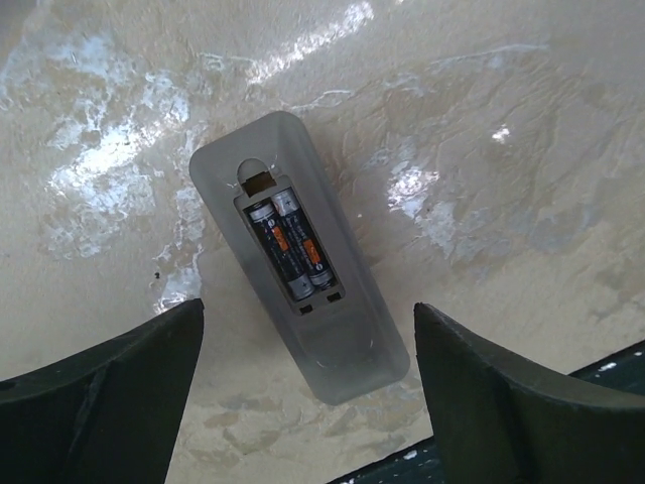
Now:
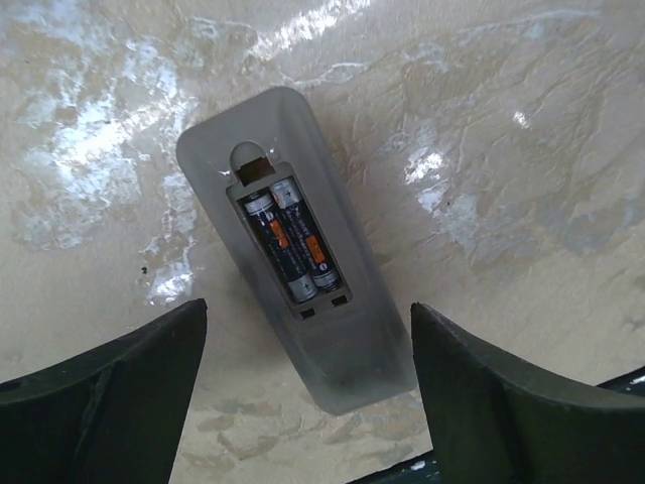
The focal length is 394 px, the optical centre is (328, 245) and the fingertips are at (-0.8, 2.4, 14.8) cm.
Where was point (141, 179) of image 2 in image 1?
[156, 193]
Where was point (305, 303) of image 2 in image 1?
[303, 300]
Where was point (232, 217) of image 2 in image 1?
[238, 224]
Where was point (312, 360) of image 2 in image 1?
[310, 353]
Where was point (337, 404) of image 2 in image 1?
[333, 396]
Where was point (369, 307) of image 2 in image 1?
[361, 303]
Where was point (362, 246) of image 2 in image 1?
[354, 249]
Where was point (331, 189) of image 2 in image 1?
[325, 198]
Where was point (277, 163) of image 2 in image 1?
[278, 176]
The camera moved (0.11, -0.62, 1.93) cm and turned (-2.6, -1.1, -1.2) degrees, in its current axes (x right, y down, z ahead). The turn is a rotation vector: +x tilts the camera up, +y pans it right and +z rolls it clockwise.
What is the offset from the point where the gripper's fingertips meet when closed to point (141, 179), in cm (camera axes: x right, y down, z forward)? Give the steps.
In image 1: (156, 193)
Lens distortion: small
With the camera's turn undone = (156, 193) rotated by (2.6, 1.1, 1.2) degrees = (165, 172)
Disparity in x = 165 - 141 = 24 px
Pixels from centre = 165 - 328 = -163 px
Depth = (focal length * move right - pixels from centre * move ahead) / disparity = (394 * 0.11 - (-163) * 1.93) / 24 = (43.34 - (-314.59)) / 24 = 357.93 / 24 = 14.9 cm
Right of the camera = (x - centre x) * depth / focal length = (141 - 328) * 14.9 / 394 = -7.1 cm
Down from the camera = (y - centre y) * depth / focal length = (179 - 245) * 14.9 / 394 = -2.5 cm
From the fingertips = (right, down, depth) - fingertips = (-7.1, -2.5, 14.9) - (-0.8, 2.4, 14.8) = (-6.3, -4.9, 0.1) cm
Between the fingers? no
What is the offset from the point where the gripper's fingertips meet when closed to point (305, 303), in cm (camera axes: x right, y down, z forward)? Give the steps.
In image 1: (303, 300)
Lens distortion: small
With the camera's turn undone = (303, 300) rotated by (2.6, 1.1, 1.2) degrees = (310, 281)
Disparity in y = 281 - 303 = -22 px
Pixels from centre = 281 - 245 = 36 px
Depth = (focal length * move down - pixels from centre * move ahead) / disparity = (394 * (-0.62) - 36 * 1.93) / (-22) = (-244.28 - 69.48) / (-22) = -313.76 / (-22) = 14.3 cm
Right of the camera = (x - centre x) * depth / focal length = (305 - 328) * 14.3 / 394 = -0.8 cm
Down from the camera = (y - centre y) * depth / focal length = (303 - 245) * 14.3 / 394 = 2.1 cm
From the fingertips = (right, down, depth) - fingertips = (-0.8, 2.1, 14.3) - (-0.8, 2.4, 14.8) = (0.0, -0.3, -0.5) cm
Between the fingers? yes
